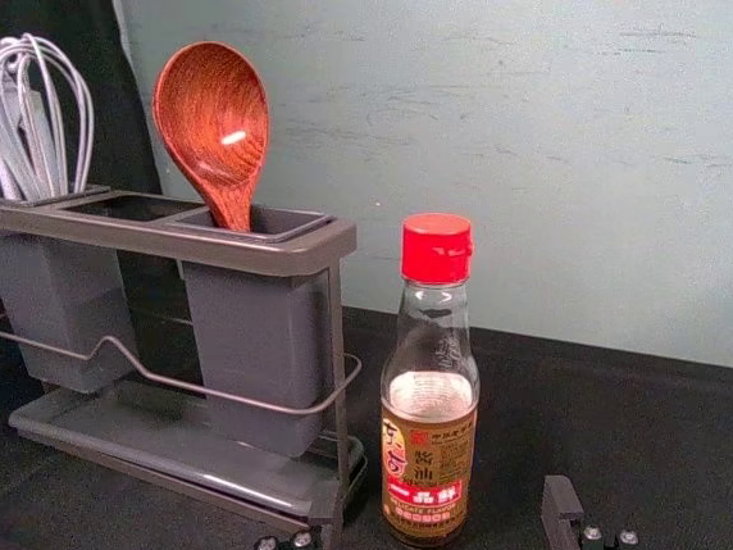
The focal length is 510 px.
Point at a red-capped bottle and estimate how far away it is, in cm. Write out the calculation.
Pixel: (429, 381)
Edge pixels: (382, 380), (478, 380)
Size in the image = 478 - 382 = 96 px
Real size ~ 4.5 cm
Distance = focal length * real size / size in the image = 510 * 4.5 / 96 = 23.9 cm
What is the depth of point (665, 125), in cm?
65.3
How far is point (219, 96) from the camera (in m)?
0.248
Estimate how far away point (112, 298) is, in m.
0.312
